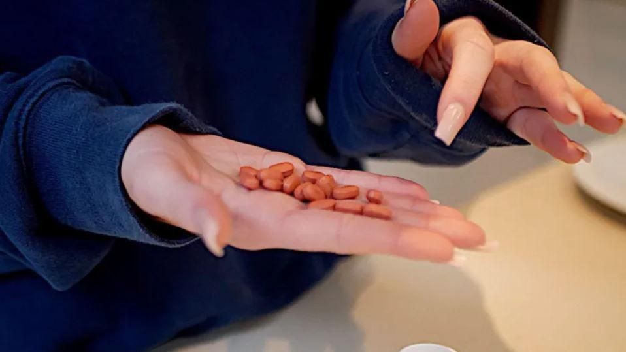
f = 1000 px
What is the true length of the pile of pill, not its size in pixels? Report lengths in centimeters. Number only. 6.8
